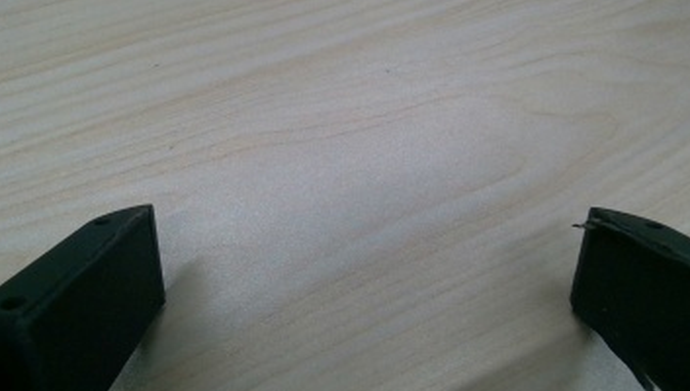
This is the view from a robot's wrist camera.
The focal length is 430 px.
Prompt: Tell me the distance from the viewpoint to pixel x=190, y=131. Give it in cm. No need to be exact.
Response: Around 12 cm.

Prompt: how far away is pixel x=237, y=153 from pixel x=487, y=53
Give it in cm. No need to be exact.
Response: Around 8 cm.

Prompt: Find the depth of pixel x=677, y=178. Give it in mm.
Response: Around 118 mm.

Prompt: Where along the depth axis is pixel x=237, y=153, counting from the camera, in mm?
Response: Around 117 mm.

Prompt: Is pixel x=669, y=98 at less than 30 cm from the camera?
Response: Yes.

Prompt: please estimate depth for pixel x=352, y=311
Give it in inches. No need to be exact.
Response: Around 4 in.

